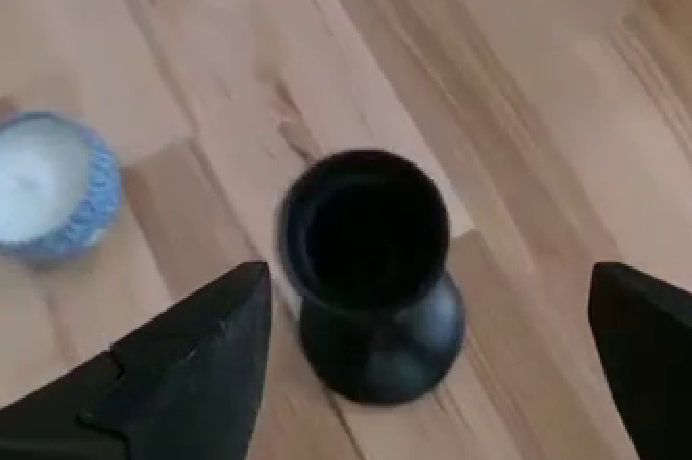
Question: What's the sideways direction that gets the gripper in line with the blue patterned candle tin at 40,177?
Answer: left

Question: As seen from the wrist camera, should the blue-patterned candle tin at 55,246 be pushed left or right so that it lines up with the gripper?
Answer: right

